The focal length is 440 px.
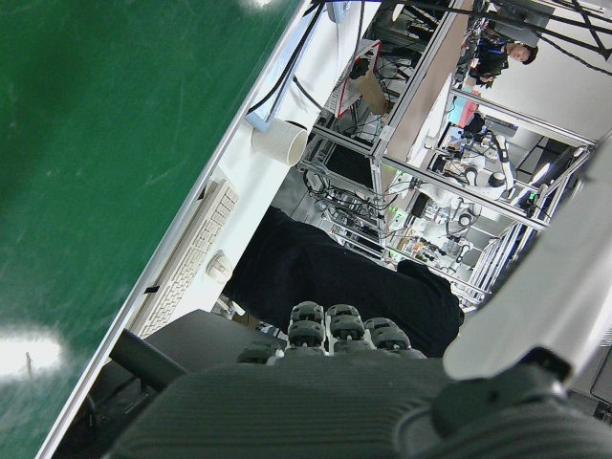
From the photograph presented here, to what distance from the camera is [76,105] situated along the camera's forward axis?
194 mm

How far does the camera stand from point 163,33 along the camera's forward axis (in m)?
0.22

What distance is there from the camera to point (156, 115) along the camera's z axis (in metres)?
0.24

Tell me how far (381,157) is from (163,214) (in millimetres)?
1987

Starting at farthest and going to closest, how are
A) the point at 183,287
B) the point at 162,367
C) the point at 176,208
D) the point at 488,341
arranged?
the point at 183,287 > the point at 162,367 > the point at 176,208 > the point at 488,341

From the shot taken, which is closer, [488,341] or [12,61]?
[488,341]

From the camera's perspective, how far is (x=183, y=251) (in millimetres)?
819

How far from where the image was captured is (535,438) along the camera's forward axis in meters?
0.08

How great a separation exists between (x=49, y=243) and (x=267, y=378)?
0.16m

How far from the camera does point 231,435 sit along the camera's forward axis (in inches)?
3.60

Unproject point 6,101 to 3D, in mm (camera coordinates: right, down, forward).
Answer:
(-115, -50, 168)

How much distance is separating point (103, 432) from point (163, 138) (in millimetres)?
430

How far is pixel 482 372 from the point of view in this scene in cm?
10.2

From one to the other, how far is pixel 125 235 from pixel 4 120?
9.8 cm

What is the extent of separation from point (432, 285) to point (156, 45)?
1.21 m

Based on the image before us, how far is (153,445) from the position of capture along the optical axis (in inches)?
3.58

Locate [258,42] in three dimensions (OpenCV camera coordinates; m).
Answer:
(-0.031, -0.123, 0.286)

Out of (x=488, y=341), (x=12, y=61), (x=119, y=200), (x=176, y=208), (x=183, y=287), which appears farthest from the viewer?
(x=183, y=287)

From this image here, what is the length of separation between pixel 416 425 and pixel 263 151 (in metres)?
0.86

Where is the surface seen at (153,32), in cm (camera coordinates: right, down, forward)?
(-7.4, -9.6, 21.3)

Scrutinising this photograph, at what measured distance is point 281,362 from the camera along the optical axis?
0.11 m

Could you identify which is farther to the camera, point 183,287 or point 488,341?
point 183,287

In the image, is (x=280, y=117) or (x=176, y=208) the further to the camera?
(x=280, y=117)
